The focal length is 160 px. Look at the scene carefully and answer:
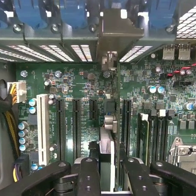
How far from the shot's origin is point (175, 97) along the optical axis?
196mm

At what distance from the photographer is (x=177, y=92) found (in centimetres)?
19.6

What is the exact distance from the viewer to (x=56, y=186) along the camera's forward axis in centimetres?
9.3

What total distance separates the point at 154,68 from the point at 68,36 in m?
0.13

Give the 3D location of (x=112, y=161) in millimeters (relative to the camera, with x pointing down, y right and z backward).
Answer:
(48, 11, -121)

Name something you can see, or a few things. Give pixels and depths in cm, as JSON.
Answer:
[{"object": "semi-gloss green circuit board", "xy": [86, 87], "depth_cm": 19.6}]

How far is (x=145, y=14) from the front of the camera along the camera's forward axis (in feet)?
0.27

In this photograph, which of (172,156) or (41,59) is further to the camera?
(172,156)

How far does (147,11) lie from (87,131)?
15.3 cm

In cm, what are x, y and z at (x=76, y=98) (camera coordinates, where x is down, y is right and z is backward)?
(0.1, -2.5, -19.4)

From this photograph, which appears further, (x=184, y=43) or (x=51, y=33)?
(x=184, y=43)

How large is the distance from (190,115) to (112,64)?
0.13 meters

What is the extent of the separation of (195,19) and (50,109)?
0.17 meters

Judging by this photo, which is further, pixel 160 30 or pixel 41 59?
pixel 41 59

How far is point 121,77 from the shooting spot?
0.639ft

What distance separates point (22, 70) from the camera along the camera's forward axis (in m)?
0.20

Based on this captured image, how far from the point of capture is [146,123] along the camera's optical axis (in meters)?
0.17

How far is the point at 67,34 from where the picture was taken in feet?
0.28
